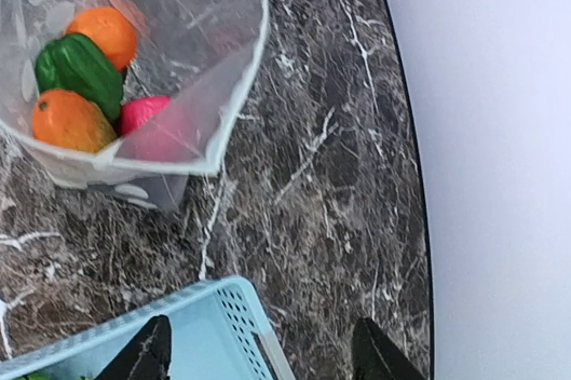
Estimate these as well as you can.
### If the orange ball at 106,26 were slid straight up to the top edge of the photo, would it still be in the left half?
Yes

### Which half of the photo would a careless crop have to discard to lose the orange ball at 106,26, left or right?
Left

